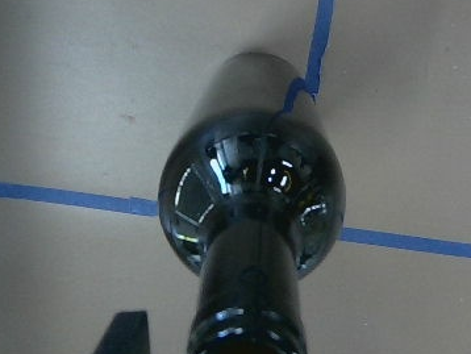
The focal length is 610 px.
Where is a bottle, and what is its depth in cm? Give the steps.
Position in the image: (251, 187)
Endpoints: (165, 232), (338, 232)
Apparent span = 338 - 165 = 173 px
Real span ≈ 6.4 cm
Depth = focal length * real span / apparent span = 610 * 6.4 / 173 = 22.6 cm
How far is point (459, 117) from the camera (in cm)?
38.5
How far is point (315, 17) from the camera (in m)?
0.367
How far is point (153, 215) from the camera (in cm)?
39.4
